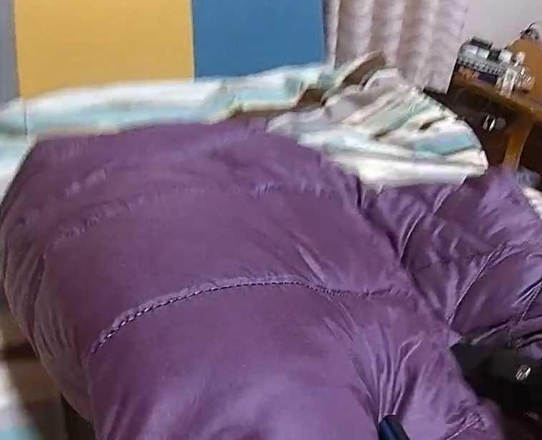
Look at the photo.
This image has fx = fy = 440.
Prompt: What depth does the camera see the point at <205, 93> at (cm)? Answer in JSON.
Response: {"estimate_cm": 95.1}

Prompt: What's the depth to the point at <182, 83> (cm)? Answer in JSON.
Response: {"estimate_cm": 93.5}

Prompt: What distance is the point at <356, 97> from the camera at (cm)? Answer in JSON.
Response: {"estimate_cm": 95.4}

